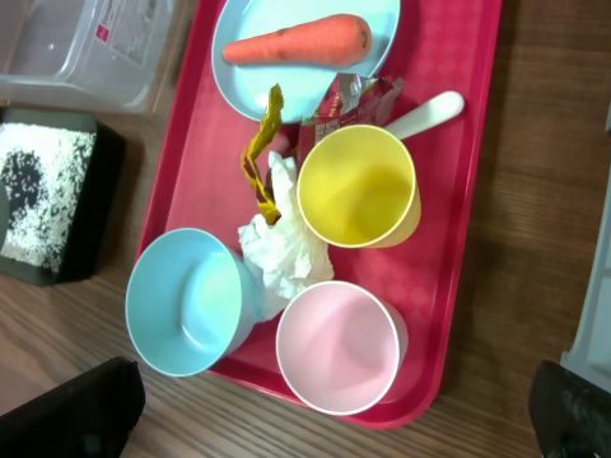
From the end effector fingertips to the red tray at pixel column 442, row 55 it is 30.9 cm.
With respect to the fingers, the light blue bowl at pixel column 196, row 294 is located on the left.
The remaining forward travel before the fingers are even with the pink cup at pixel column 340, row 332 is 17.9 cm.
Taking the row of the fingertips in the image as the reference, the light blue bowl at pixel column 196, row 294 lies above it.
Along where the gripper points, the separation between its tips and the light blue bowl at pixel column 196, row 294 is 25.2 cm.
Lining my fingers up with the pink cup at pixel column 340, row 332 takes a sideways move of 0.5 cm right.
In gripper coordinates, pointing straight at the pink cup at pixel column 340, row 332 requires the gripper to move down.
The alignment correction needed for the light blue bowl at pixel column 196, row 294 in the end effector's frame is 12.8 cm left and 14.5 cm down.
